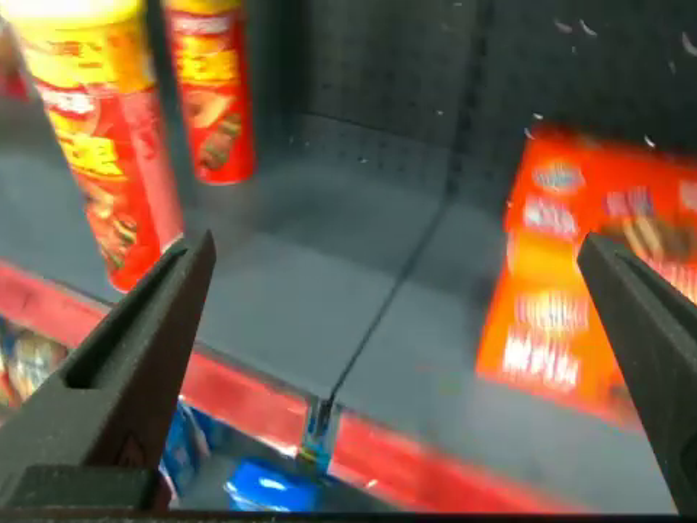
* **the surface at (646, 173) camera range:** 16.2 inches
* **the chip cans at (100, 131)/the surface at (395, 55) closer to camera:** The chip cans at (100, 131)
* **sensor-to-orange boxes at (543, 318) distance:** 11.8 inches
